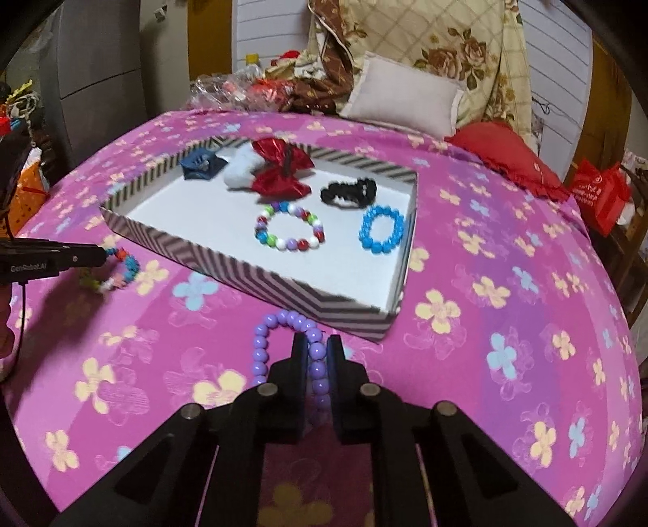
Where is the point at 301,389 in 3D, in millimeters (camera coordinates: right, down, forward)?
(-4, 38, 78)

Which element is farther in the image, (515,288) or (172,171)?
(172,171)

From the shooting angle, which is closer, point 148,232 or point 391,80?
point 148,232

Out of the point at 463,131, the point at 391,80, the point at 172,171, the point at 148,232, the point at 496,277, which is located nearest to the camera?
the point at 148,232

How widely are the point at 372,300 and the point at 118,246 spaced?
10.67 inches

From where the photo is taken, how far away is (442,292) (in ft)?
0.627

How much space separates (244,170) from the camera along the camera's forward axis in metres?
0.256

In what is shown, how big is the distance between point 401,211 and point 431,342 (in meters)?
0.165

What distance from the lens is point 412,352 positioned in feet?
0.505

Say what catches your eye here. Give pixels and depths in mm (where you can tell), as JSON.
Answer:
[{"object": "blue bead bracelet", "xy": [381, 229]}, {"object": "purple bead bracelet", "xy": [284, 321]}, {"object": "red bow", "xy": [281, 172], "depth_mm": 260}, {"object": "red bag", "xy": [604, 195]}, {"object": "grey pillow", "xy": [405, 97], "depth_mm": 652}, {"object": "multicolour bead bracelet", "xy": [290, 229]}]

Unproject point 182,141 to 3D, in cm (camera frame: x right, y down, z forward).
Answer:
(-31.0, -32.3, 46.4)

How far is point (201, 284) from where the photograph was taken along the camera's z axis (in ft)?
0.609

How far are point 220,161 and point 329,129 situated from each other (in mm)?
283

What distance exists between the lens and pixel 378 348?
0.156 meters

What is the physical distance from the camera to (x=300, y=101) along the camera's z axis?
0.747m

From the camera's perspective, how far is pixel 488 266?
8.54 inches

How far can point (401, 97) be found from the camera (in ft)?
2.148

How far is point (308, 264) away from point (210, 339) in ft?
0.319
